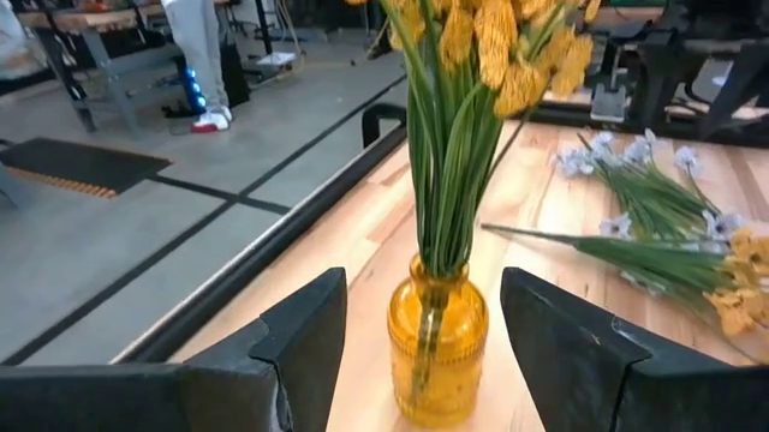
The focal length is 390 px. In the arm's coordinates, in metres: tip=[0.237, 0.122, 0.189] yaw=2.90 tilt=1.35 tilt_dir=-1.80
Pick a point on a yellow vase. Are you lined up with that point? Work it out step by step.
Yellow vase: at (436, 311)
Going straight down, the gripper lands: below the image
Error right in the image ≈ 0.013 m
Error up in the image ≈ 0.081 m
Image right, in the arm's axes = (cos(yaw), sin(yaw)) = (cos(2.90), sin(2.90)) = (-0.971, 0.239)
Image up, in the arm's axes = (-sin(yaw), cos(yaw)) = (-0.239, -0.971)
Move = error right × image right + error up × image up = 0.013 × (-0.971, 0.239) + 0.081 × (-0.239, -0.971) = (-0.032, -0.076) m
Target = tip + move = (0.237, 0.122) + (-0.032, -0.076) = (0.205, 0.046) m
Distance to move = √((-0.032)² + (-0.076)²) = 0.082 m
Lined up (within 0.02 m)? 0.082 ≥ 0.02, so no
